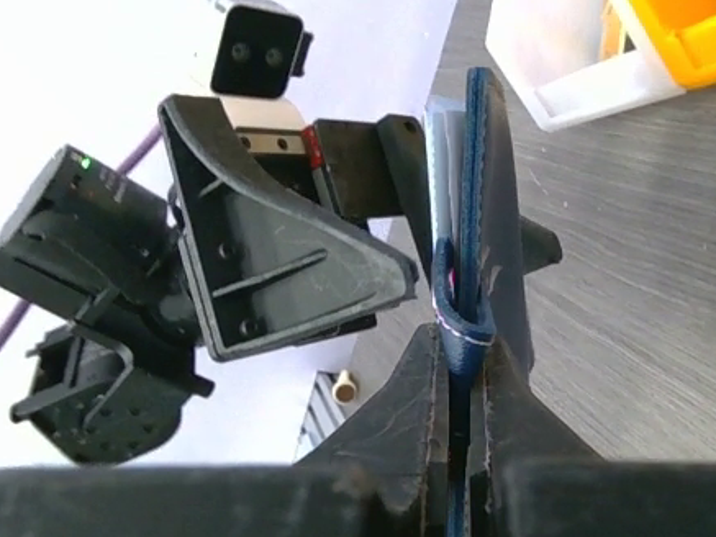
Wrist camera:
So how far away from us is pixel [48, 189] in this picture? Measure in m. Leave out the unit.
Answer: 0.324
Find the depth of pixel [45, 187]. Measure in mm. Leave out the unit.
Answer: 323
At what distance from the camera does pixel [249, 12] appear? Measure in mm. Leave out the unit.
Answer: 317
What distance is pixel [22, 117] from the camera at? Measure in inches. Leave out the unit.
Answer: 26.6
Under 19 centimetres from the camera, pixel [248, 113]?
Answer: No.
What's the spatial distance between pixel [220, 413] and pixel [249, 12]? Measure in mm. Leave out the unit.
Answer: 589
